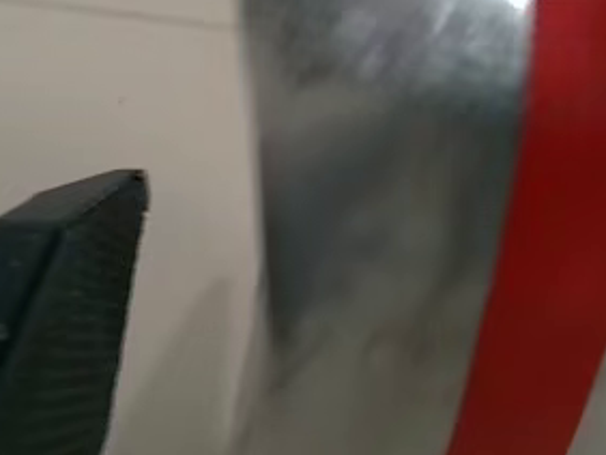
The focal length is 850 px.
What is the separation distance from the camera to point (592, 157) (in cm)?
5.4

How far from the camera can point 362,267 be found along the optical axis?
0.066m

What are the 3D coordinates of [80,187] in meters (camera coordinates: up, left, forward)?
(0.004, 0.023, 0.088)

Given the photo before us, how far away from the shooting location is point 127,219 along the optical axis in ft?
0.294

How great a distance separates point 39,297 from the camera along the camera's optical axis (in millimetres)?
68

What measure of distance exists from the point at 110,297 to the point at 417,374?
0.107ft

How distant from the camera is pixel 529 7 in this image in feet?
0.172

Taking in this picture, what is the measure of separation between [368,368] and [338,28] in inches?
1.16

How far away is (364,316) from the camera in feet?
0.226

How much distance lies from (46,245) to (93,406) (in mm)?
16

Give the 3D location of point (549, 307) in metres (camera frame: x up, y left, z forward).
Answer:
(-0.006, -0.018, 0.061)

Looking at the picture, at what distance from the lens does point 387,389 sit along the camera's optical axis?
0.235 ft

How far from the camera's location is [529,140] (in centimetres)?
5.4

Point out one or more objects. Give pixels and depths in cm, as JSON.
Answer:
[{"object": "jar", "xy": [544, 172], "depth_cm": 5.5}]
